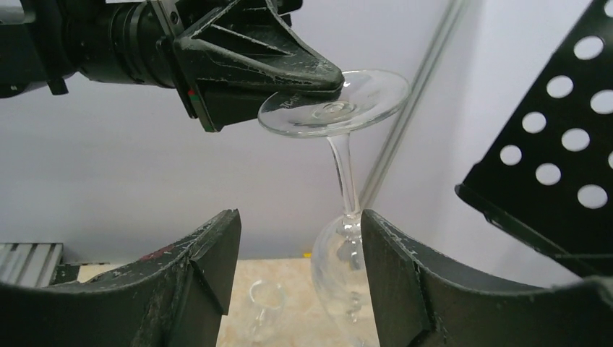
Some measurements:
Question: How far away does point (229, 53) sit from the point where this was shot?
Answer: About 15.3 cm.

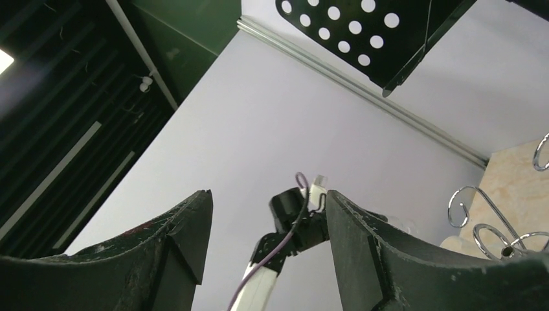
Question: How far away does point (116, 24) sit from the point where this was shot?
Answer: About 170.1 cm.

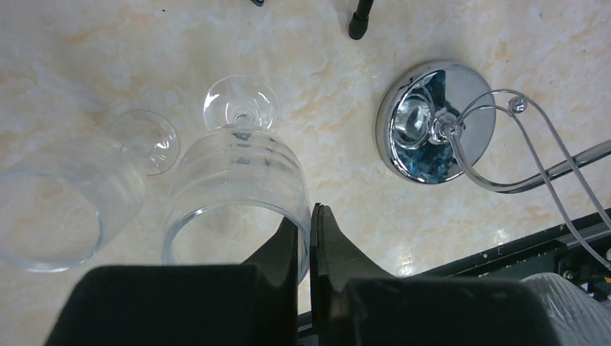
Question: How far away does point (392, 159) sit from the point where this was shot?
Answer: About 36.3 cm.

